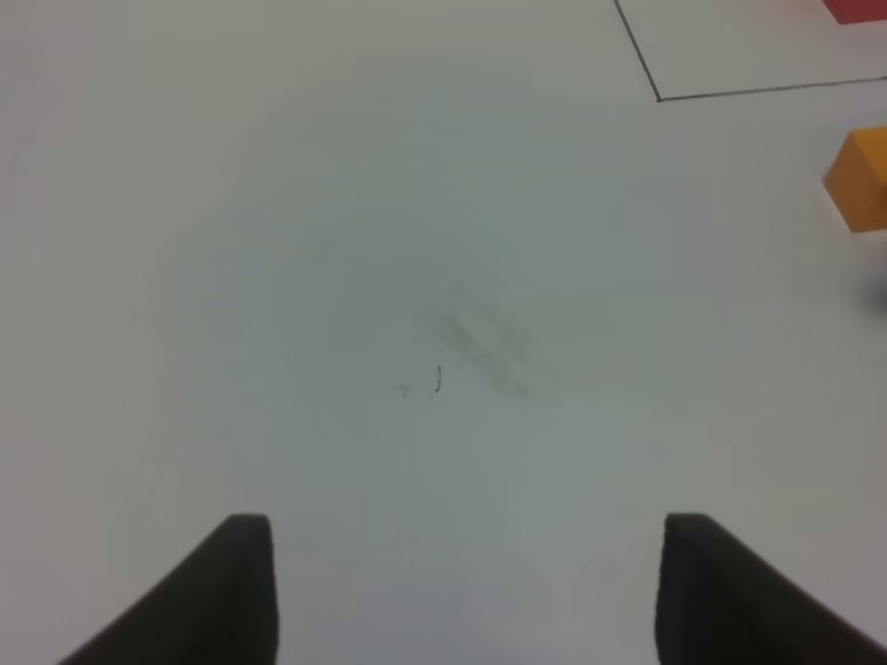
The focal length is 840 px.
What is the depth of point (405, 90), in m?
0.496
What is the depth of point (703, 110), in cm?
48.1
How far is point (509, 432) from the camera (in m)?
0.367
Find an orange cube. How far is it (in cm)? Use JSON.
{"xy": [862, 178], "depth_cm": 41.2}
